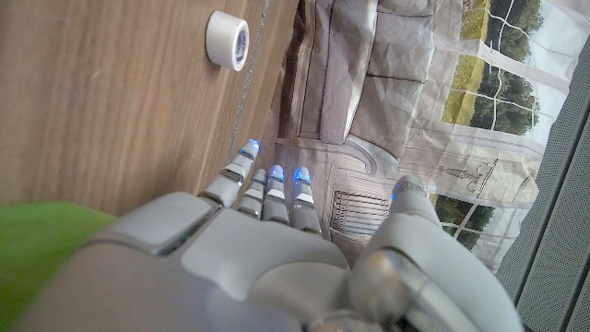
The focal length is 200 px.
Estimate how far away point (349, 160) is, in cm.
55.9
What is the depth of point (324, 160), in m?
0.543
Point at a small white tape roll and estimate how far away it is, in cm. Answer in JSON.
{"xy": [228, 33], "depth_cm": 17.9}
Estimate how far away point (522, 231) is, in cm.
113.2
